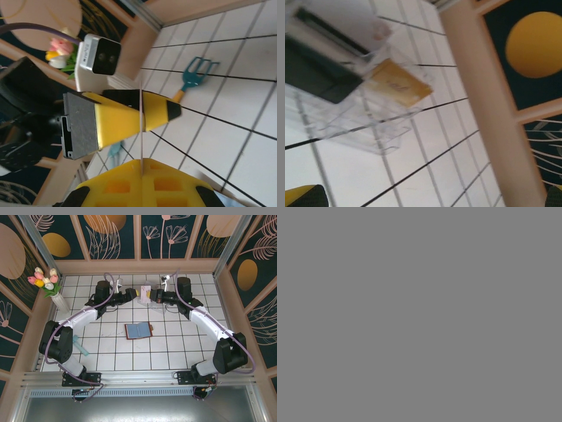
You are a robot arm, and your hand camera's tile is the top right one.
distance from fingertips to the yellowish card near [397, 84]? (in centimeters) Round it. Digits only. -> 23
